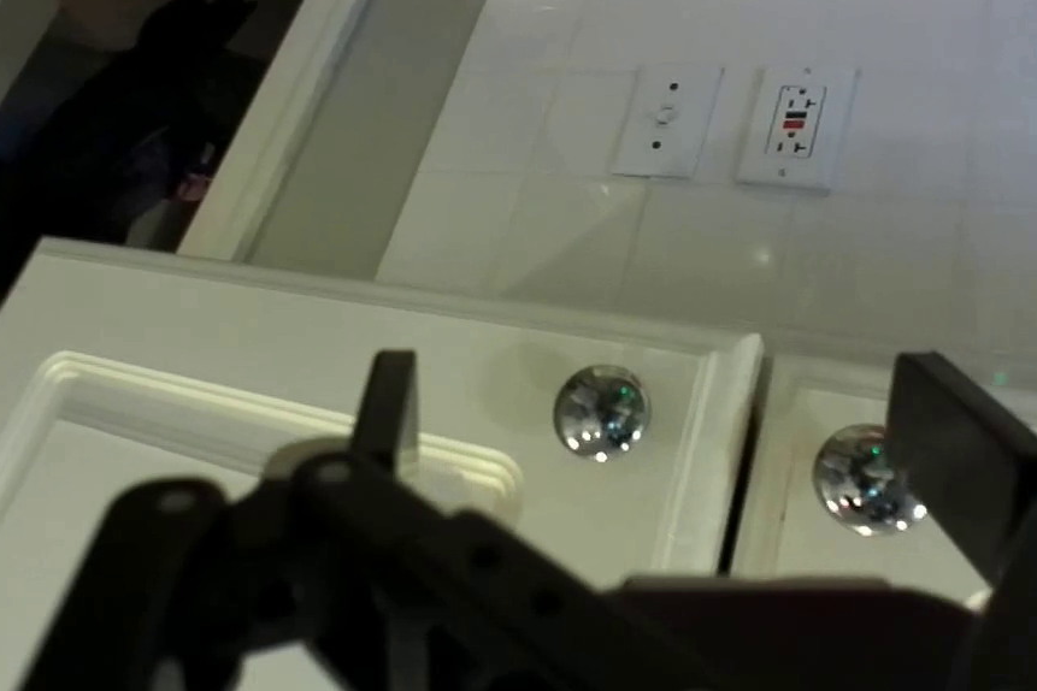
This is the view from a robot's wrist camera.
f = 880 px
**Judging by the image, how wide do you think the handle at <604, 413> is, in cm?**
3.1 cm

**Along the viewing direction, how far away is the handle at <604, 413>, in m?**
0.276 m

